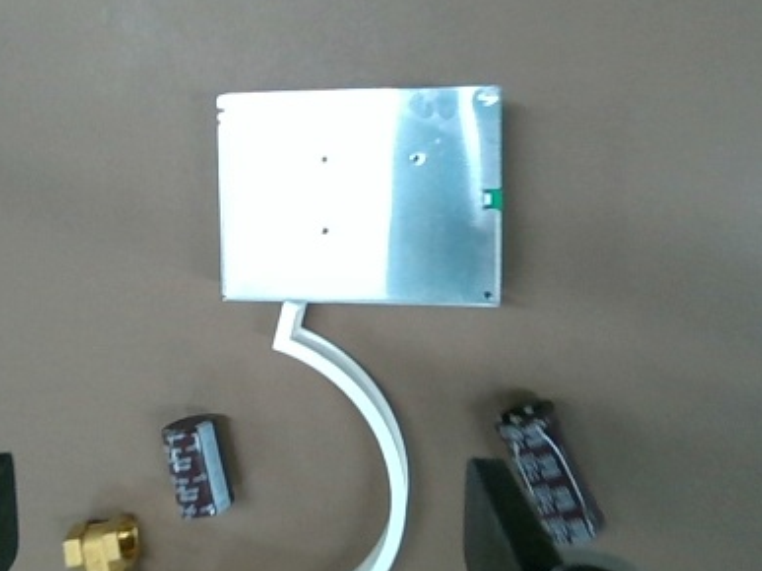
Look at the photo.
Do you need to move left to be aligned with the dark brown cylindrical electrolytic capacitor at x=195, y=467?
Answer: Yep.
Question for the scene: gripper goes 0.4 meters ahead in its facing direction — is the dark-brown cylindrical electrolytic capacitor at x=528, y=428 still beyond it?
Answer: Nope.
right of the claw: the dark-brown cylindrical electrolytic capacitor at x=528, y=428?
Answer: Yep.
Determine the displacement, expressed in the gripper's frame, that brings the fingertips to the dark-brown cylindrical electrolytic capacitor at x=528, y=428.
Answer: Right by 12.1 centimeters, down by 5.5 centimeters, forward by 18.4 centimeters.
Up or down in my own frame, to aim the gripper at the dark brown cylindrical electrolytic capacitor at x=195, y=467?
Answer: Down.
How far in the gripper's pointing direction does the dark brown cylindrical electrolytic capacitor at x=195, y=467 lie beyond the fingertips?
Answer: 21.8 centimeters.
